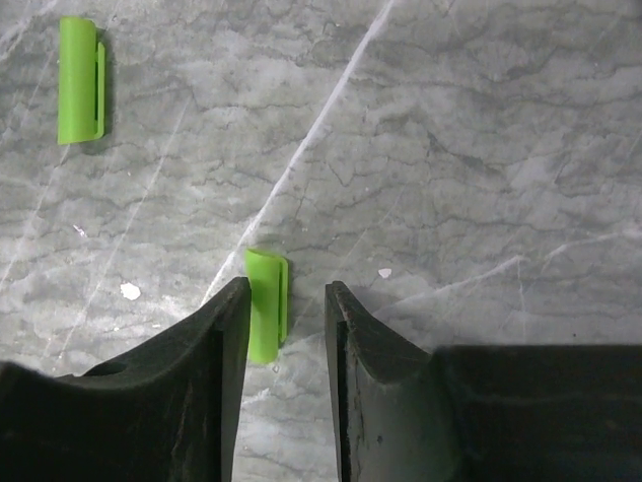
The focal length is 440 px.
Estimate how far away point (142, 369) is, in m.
0.075
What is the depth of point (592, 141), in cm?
14.1
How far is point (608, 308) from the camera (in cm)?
15.1
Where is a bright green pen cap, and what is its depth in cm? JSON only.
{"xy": [80, 48], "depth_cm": 14.6}
